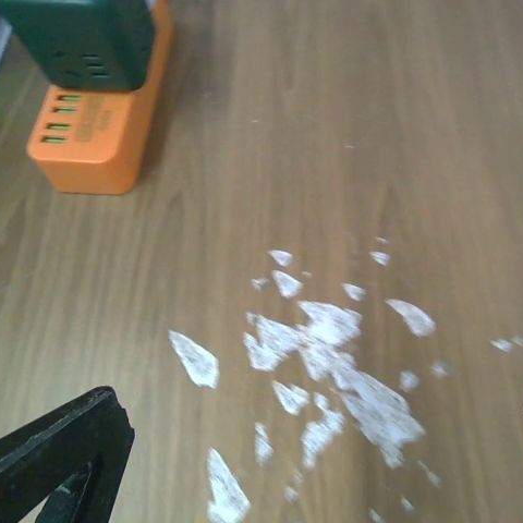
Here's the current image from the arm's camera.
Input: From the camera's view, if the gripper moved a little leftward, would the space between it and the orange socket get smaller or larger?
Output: smaller
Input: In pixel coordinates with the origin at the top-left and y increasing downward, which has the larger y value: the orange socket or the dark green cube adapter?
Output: the orange socket
